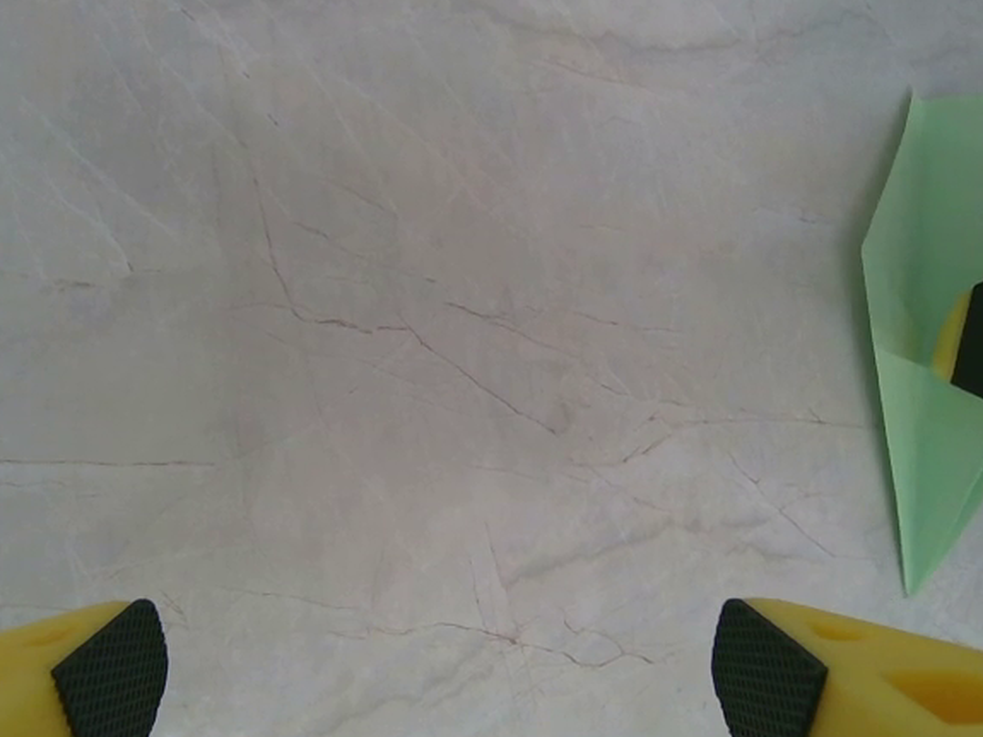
With respect to the gripper, is the green paper near (925, 250) located on the left or on the right?
Options: left | right
right

how far in front of the tool tip is the green paper near (925, 250), along the approach
Options: 0.466 m | 0.213 m
0.213 m

